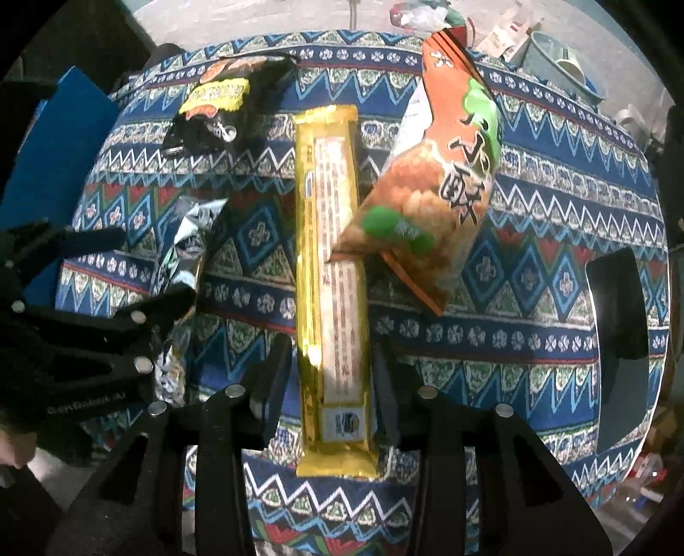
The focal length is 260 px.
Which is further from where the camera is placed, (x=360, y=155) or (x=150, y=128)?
(x=150, y=128)

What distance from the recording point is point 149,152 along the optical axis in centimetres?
18.0

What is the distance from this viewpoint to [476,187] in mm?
98

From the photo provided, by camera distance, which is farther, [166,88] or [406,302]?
[166,88]

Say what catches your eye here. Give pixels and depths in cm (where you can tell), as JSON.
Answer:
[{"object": "long gold snack pack", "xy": [331, 273], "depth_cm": 10.4}, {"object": "grey bin", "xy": [560, 64]}, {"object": "patterned tablecloth", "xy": [535, 273], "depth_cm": 13.4}, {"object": "orange snack bag", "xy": [444, 187], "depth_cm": 9.9}]

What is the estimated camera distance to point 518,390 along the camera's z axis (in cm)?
12.2

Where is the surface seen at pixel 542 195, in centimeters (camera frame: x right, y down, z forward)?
(15.4, -5.9, 13.9)

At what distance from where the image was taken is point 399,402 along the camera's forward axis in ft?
0.234

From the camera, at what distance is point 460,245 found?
0.110 meters

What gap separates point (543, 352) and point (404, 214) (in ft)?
0.430

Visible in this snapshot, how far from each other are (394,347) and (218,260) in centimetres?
12.1

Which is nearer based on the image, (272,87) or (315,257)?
(315,257)

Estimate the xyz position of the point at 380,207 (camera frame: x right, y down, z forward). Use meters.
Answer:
(0.020, -0.029, 0.106)

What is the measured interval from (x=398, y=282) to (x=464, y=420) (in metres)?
0.092

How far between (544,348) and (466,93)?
158 mm

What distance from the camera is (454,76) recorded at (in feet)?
0.329

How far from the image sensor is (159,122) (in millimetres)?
185

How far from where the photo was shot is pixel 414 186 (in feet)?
0.331
